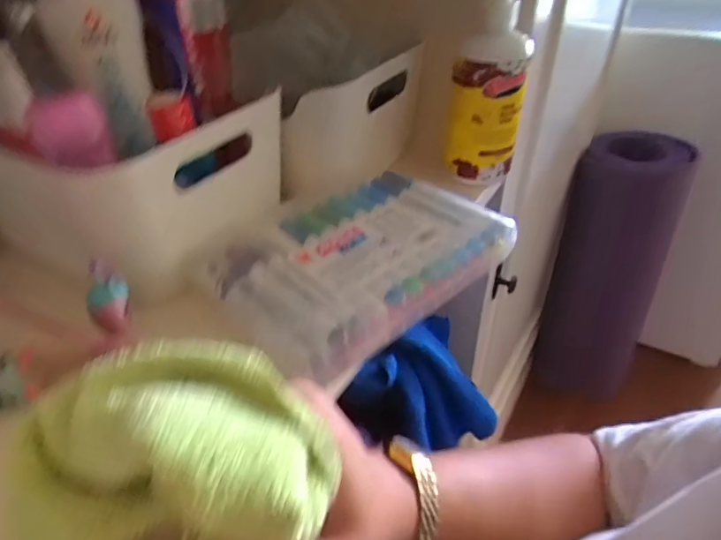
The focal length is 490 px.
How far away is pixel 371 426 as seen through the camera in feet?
1.527

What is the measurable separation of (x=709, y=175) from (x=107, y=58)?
3.965ft

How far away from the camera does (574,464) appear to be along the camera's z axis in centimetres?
32.3

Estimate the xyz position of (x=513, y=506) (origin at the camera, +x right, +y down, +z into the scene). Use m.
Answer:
(0.090, 0.139, 0.289)

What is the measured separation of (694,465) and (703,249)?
1078mm

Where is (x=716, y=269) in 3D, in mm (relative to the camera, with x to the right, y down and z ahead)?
(835, -1, 1155)

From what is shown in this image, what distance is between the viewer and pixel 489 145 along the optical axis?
0.402 meters

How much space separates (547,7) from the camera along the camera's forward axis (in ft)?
1.523

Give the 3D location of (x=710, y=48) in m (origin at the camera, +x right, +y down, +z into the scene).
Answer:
(0.623, -0.395, 0.876)

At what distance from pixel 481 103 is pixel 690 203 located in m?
1.000

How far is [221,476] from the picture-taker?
131mm

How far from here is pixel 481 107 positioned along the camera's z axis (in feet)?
1.240

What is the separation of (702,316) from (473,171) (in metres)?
1.059

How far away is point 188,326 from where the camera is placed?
321 millimetres

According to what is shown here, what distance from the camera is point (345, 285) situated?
0.943ft

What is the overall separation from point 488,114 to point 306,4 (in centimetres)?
15.6

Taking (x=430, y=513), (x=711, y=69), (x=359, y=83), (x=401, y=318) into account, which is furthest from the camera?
(x=711, y=69)

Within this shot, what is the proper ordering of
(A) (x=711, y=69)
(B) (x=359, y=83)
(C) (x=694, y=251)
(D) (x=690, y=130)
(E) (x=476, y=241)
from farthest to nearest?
(C) (x=694, y=251)
(D) (x=690, y=130)
(A) (x=711, y=69)
(B) (x=359, y=83)
(E) (x=476, y=241)

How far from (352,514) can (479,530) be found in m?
0.128

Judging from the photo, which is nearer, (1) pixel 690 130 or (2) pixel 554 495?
(2) pixel 554 495

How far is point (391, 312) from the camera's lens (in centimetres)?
28.6

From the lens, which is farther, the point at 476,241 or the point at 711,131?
the point at 711,131

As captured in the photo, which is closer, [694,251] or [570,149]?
[570,149]
